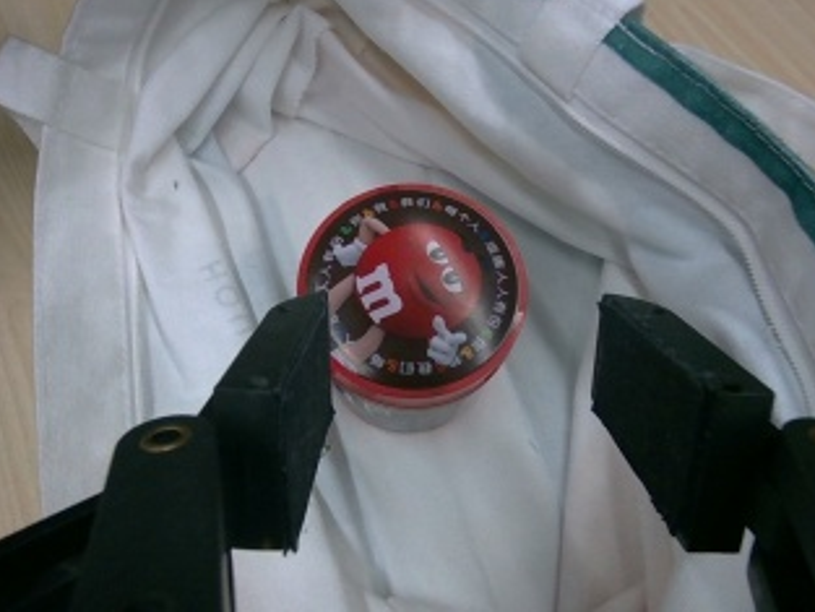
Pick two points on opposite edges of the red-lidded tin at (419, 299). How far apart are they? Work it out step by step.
Actual size ≈ 6.4 cm
Endpoints: (375, 191), (459, 396)
Size in pixels = √((459 − 375)² + (396 − 191)²) = 222 px
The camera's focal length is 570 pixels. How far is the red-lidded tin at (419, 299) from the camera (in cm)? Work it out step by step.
Distance = focal length × actual size ÷ size in pixels = 570 × 6.4 ÷ 222 = 16.4 cm
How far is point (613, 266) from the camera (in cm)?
22.3
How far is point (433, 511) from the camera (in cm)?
20.4
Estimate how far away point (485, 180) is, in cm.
22.2
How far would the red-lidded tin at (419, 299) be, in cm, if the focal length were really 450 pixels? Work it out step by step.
Distance = focal length × actual size ÷ size in pixels = 450 × 6.4 ÷ 222 = 13.0 cm
